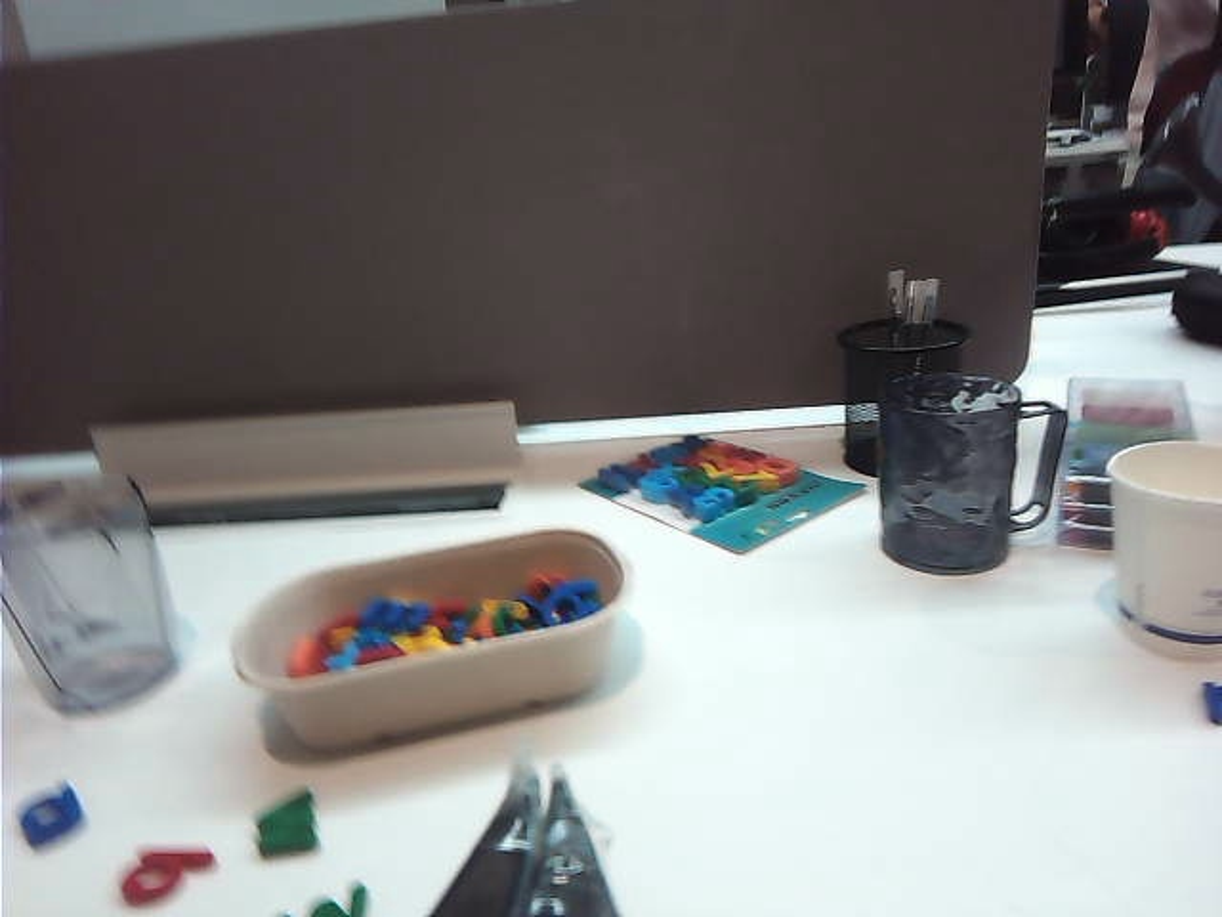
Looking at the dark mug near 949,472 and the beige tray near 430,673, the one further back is the dark mug.
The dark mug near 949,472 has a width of ten centimetres.
